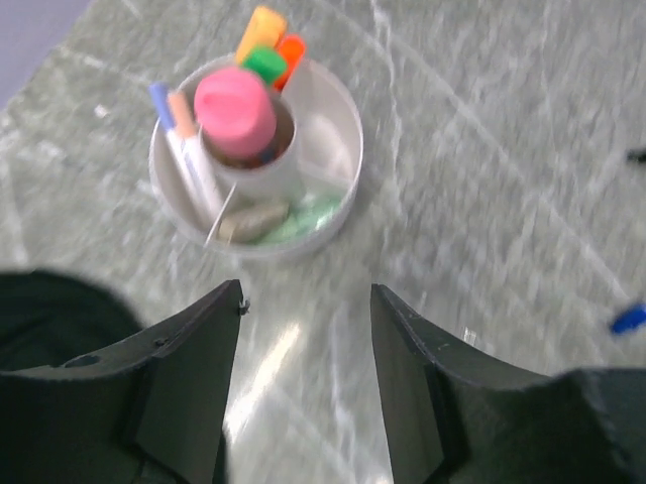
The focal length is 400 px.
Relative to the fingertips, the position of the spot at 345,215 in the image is higher.
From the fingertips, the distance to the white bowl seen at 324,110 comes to 22.5 cm.
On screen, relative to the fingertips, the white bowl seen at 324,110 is higher.
